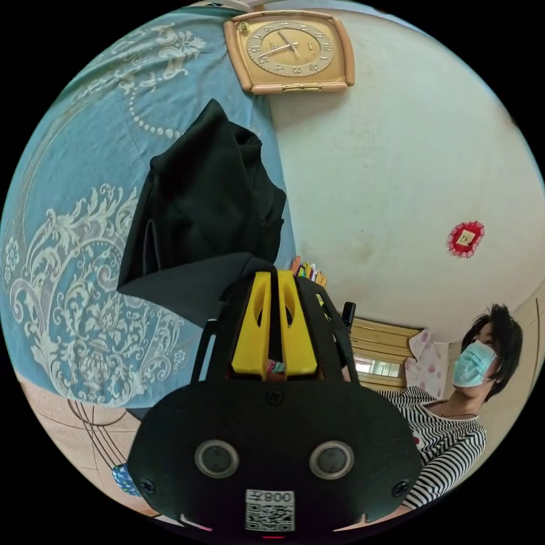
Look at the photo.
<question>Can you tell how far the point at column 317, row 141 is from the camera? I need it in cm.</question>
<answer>61.6</answer>
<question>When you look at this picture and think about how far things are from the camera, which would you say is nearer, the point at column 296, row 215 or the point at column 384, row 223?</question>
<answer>point at column 384, row 223</answer>
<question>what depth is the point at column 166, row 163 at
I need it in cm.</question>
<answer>22.6</answer>
